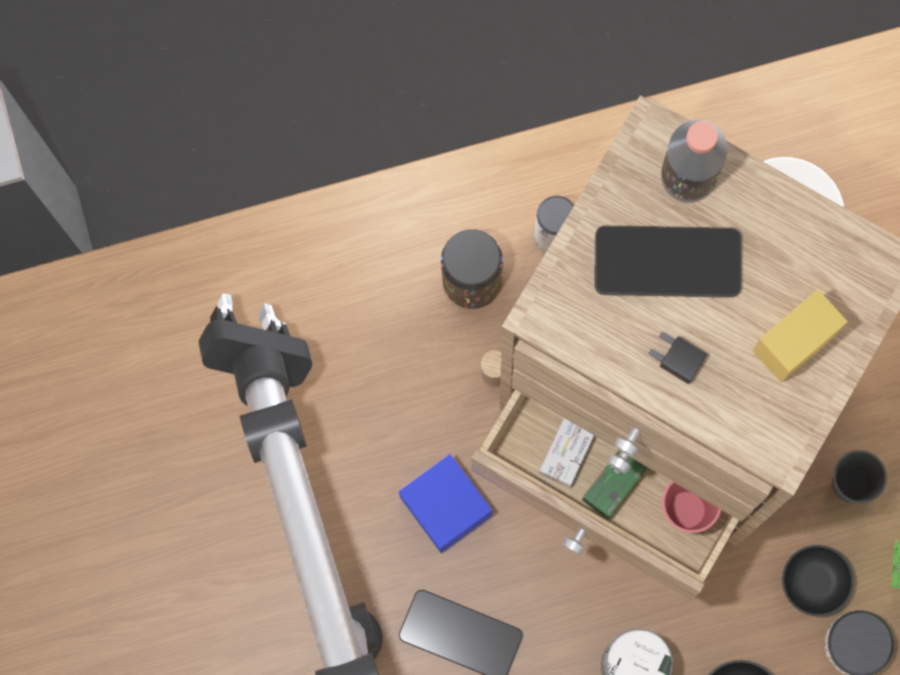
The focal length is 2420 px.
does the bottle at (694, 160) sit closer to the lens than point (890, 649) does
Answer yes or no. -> yes
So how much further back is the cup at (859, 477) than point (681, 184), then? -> 0.61 m
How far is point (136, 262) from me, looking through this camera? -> 3.24 m
